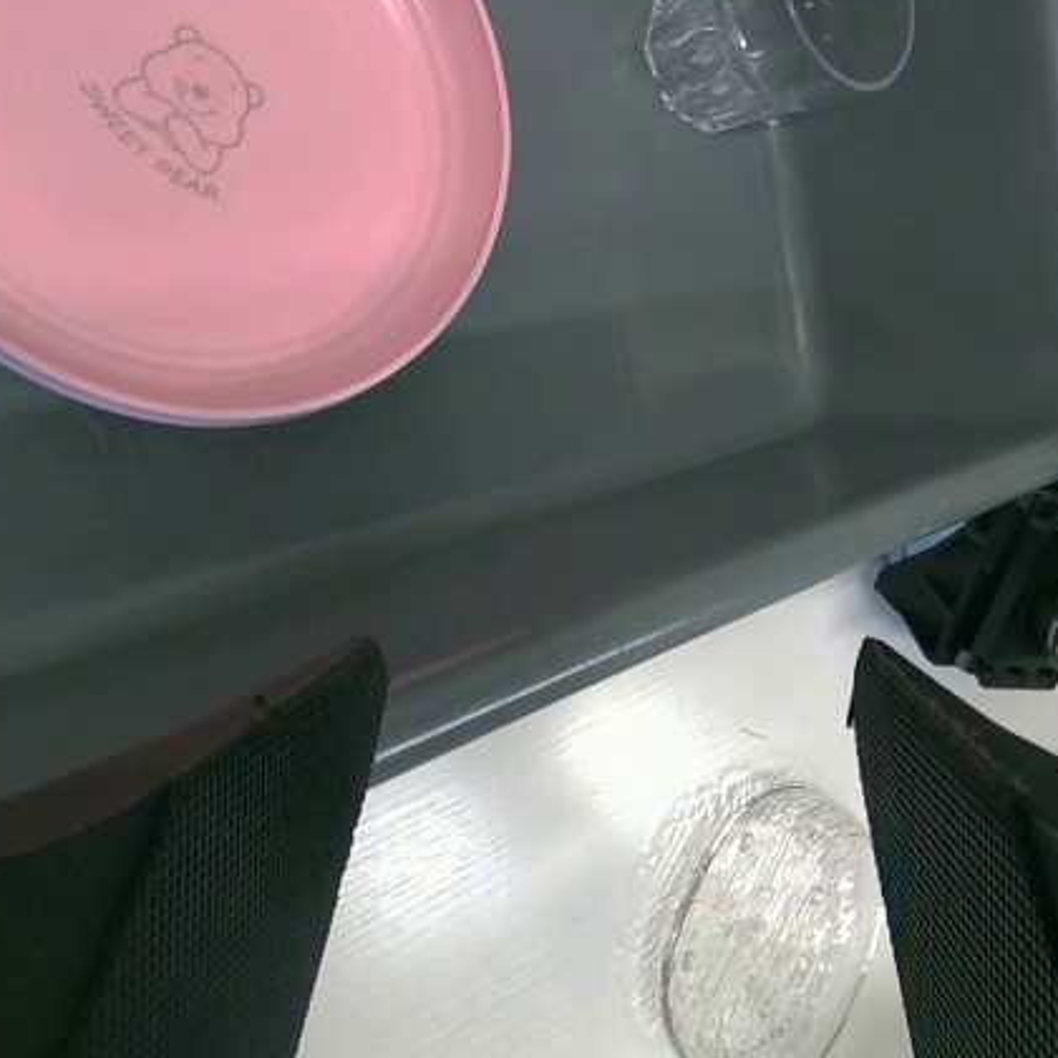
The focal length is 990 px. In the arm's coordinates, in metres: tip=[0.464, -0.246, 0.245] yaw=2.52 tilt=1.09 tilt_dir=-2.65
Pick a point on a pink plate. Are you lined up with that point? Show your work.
Pink plate: at (185, 170)
Where the gripper would land if lowered straight down: (211, 614)
Offset right in the image ≈ -0.012 m
Offset up in the image ≈ 0.135 m
Image right, in the arm's axes = (cos(yaw), sin(yaw)) = (cos(2.52), sin(2.52)) = (-0.813, 0.582)
Image up, in the arm's axes = (-sin(yaw), cos(yaw)) = (-0.582, -0.813)
Move = offset right × image right + offset up × image up = -0.012 × (-0.813, 0.582) + 0.135 × (-0.582, -0.813) = (-0.069, -0.117) m
Goal = tip + move = (0.464, -0.246) + (-0.069, -0.117) = (0.395, -0.363) m
Length of the move = √((-0.069)² + (-0.117)²) = 0.136 m
Lined up (within 0.02 m)? 0.136 ≥ 0.02, so no
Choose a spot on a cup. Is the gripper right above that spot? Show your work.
Cup: at (789, 18)
Where the gripper would land if lowered straight down: (211, 614)
Offset right in the image ≈ 0.183 m
Offset up in the image ≈ 0.227 m
Image right, in the arm's axes = (cos(yaw), sin(yaw)) = (cos(2.52), sin(2.52)) = (-0.813, 0.582)
Image up, in the arm's axes = (-sin(yaw), cos(yaw)) = (-0.582, -0.813)
Move = offset right × image right + offset up × image up = 0.183 × (-0.813, 0.582) + 0.227 × (-0.582, -0.813) = (-0.281, -0.078) m
Goal = tip + move = (0.464, -0.246) + (-0.281, -0.078) = (0.183, -0.324) m
Length of the move = √((-0.281)² + (-0.078)²) = 0.292 m
Lined up (within 0.02 m)? 0.292 ≥ 0.02, so no
